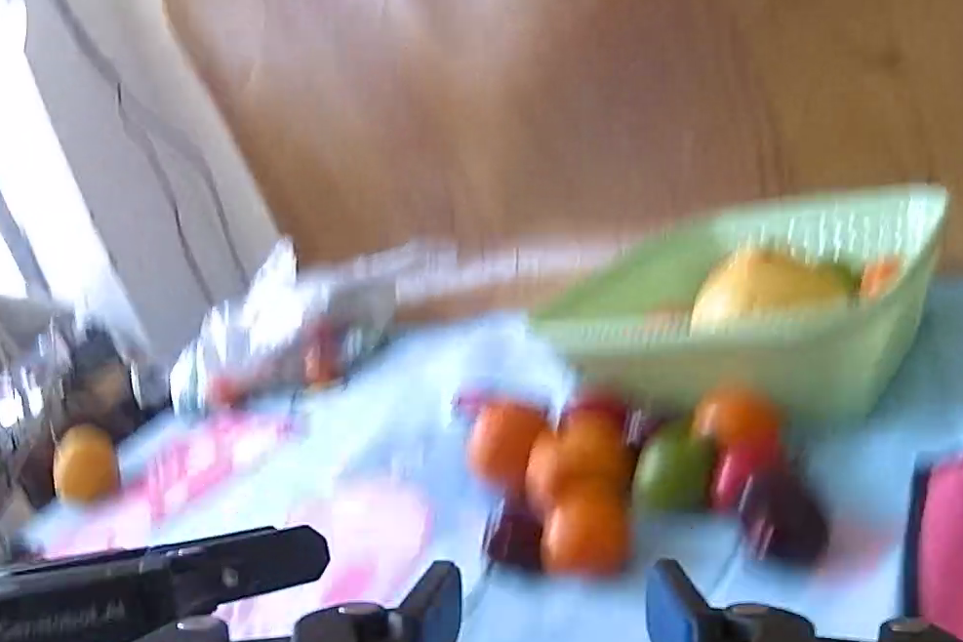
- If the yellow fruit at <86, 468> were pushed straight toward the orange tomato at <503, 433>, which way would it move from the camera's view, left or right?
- right
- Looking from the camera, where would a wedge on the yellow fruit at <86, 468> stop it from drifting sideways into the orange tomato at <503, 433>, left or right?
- right
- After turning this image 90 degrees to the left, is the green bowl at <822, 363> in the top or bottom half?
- top
